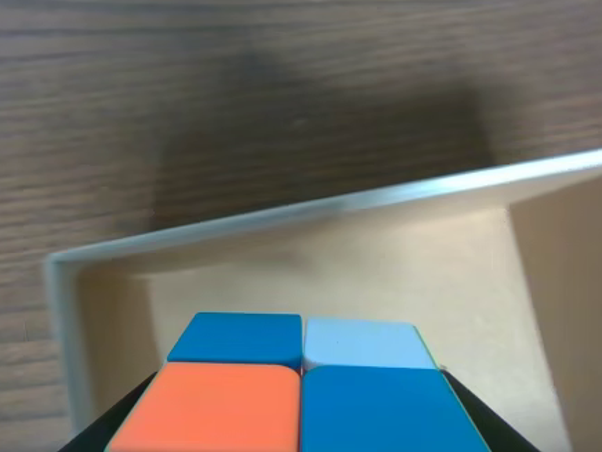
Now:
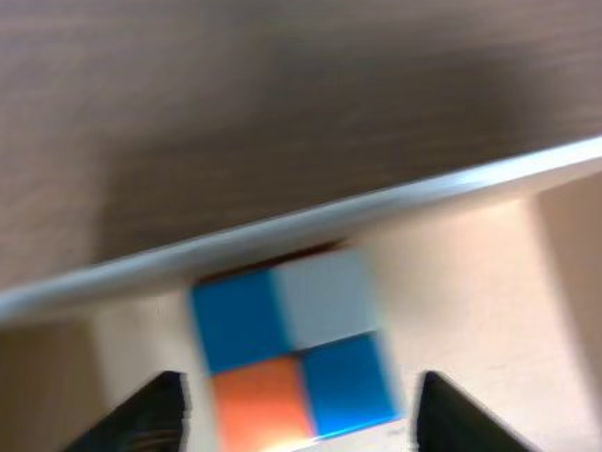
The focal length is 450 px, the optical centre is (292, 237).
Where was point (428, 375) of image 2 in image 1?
on the gripper
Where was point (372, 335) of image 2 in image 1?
moved
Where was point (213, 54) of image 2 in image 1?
[176, 72]
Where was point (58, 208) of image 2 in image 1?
[44, 206]
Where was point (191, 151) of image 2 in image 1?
[159, 155]
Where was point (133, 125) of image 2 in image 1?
[108, 133]
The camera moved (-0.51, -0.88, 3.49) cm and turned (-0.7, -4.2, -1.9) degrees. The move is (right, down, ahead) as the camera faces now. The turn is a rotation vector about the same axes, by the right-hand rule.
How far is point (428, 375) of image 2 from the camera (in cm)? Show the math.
Match in image 1: it moves with the camera, so can't triangulate
Depth ≈ 8.9 cm
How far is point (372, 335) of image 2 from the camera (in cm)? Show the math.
Match in image 1: it moved, so can't triangulate
Depth ≈ 12.4 cm
